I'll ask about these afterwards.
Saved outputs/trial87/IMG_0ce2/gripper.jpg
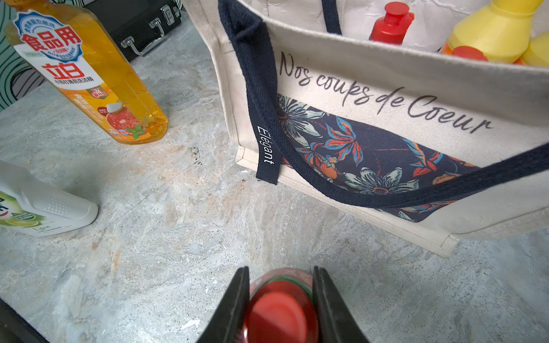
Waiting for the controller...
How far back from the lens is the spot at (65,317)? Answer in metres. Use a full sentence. The estimated depth of the spot at (65,317) from the camera is 0.241 metres.
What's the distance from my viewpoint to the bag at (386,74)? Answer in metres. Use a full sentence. The camera sees the bag at (386,74) at a depth of 0.129 metres.
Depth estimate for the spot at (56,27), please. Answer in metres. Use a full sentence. By my estimate, the spot at (56,27) is 0.214 metres from the camera.
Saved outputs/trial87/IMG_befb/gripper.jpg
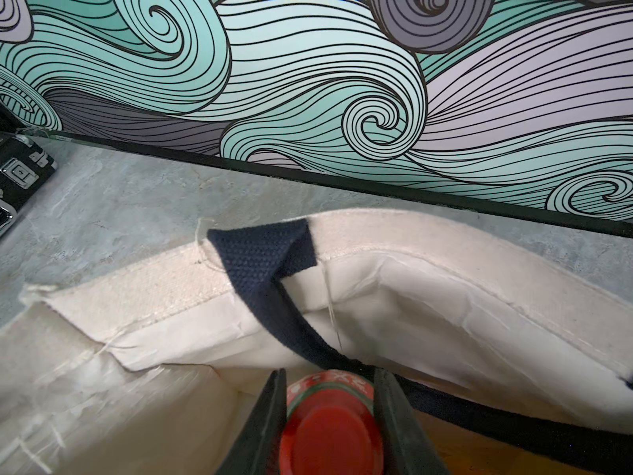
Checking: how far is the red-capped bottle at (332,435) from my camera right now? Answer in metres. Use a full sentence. The camera is separated from the red-capped bottle at (332,435) by 0.067 metres.
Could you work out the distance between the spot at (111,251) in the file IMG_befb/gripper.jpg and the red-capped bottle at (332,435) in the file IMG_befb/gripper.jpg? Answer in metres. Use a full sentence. The Euclidean distance from the spot at (111,251) in the file IMG_befb/gripper.jpg to the red-capped bottle at (332,435) in the file IMG_befb/gripper.jpg measures 0.434 metres.
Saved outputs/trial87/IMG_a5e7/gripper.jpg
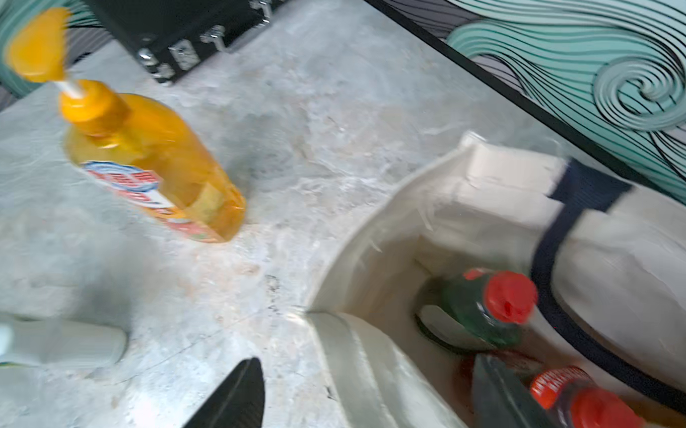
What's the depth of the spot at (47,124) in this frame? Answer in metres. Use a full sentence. The distance from the camera to the spot at (47,124) is 0.508 metres.
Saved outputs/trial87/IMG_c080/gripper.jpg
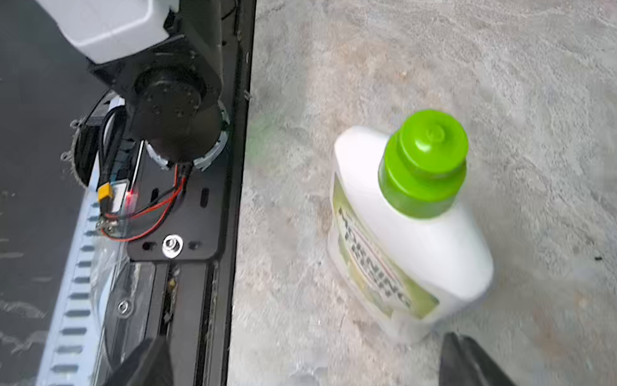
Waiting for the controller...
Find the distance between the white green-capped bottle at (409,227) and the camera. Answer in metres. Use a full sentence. The depth of the white green-capped bottle at (409,227) is 0.171 metres.
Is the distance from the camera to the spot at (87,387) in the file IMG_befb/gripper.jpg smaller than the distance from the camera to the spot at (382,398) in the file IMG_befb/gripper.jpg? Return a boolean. false
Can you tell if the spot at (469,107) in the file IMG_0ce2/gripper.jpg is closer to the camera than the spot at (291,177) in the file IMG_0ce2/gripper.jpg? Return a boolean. true
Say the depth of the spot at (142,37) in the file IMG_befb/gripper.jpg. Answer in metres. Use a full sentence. The image puts the spot at (142,37) in the file IMG_befb/gripper.jpg at a depth of 0.367 metres.
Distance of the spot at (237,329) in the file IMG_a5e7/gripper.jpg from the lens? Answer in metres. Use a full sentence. The spot at (237,329) in the file IMG_a5e7/gripper.jpg appears at a camera distance of 0.412 metres.
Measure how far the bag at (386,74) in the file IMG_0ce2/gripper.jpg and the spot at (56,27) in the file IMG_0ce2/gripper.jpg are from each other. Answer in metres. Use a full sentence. Going straight from the bag at (386,74) in the file IMG_0ce2/gripper.jpg to the spot at (56,27) in the file IMG_0ce2/gripper.jpg covers 0.341 metres.
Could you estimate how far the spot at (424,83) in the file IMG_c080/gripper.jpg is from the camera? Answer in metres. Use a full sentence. The spot at (424,83) in the file IMG_c080/gripper.jpg sits 0.388 metres from the camera.
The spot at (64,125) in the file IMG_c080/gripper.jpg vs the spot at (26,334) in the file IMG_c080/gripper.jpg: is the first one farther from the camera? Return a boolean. true
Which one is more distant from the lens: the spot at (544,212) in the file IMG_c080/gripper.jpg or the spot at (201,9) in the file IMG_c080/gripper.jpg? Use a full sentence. Depth comparison of the spot at (544,212) in the file IMG_c080/gripper.jpg and the spot at (201,9) in the file IMG_c080/gripper.jpg: the farther is the spot at (544,212) in the file IMG_c080/gripper.jpg.
